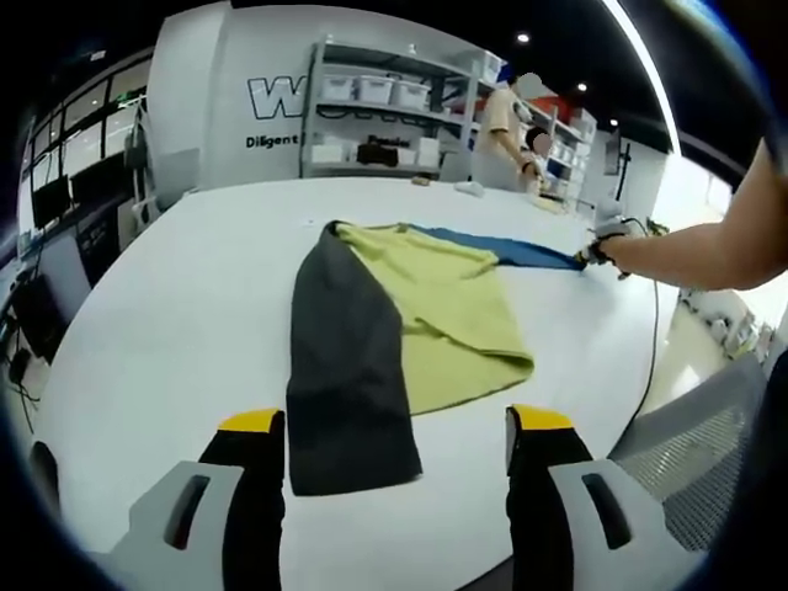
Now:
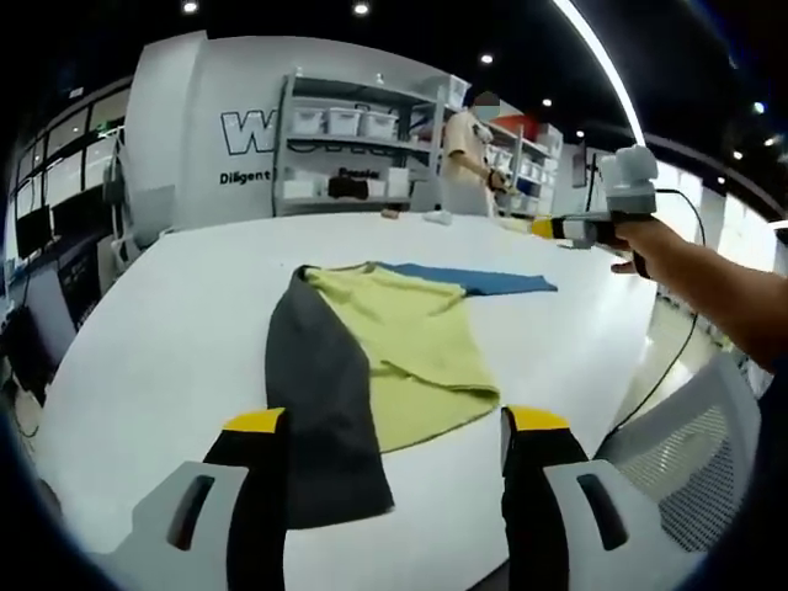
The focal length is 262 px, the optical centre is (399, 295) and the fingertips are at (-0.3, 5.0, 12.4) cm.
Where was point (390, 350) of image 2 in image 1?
[423, 309]
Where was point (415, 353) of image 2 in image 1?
[448, 315]
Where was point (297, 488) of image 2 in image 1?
[319, 450]
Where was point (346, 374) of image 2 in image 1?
[377, 330]
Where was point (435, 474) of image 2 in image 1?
[465, 442]
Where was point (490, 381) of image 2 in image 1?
[523, 348]
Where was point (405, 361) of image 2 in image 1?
[439, 321]
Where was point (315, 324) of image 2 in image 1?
[346, 278]
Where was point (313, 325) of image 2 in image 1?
[344, 279]
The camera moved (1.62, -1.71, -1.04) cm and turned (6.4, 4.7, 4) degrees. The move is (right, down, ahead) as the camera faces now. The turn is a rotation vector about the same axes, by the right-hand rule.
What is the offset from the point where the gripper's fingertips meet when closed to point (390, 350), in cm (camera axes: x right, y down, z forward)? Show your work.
Match in image 1: (423, 309)
Lens distortion: small
Without the rotation = (423, 309) rotated by (-6.4, -4.7, -4) degrees = (404, 338)
Parallax in x = 404 - 390 = 14 px
Pixels from centre = 404 - 399 = 5 px
Depth = (focal length * move right - pixels from centre * move ahead) / parallax = (262 * 1.62 - 5 * (-1.04)) / 14 = (424.44 - (-5.2)) / 14 = 429.64 / 14 = 30.7 cm
Right of the camera = (x - centre x) * depth / focal length = (390 - 399) * 30.7 / 262 = -1.1 cm
Down from the camera = (y - centre y) * depth / focal length = (350 - 295) * 30.7 / 262 = 6.4 cm
From the fingertips = (right, down, depth) - fingertips = (-1.1, 6.4, 30.7) - (-0.3, 5.0, 12.4) = (-0.8, 1.4, 18.3) cm
Between the fingers? no
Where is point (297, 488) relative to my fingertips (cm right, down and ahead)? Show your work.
Match in image 1: (319, 450)
Lens distortion: too large to triangulate
Depth by eye ~ 14.4 cm
Right of the camera ~ -7.6 cm
Down from the camera ~ 14.4 cm
From the fingertips = (right, down, depth) - fingertips = (-7.6, 14.4, 14.4) - (-0.3, 5.0, 12.4) = (-7.3, 9.4, 2.0) cm
Between the fingers? no
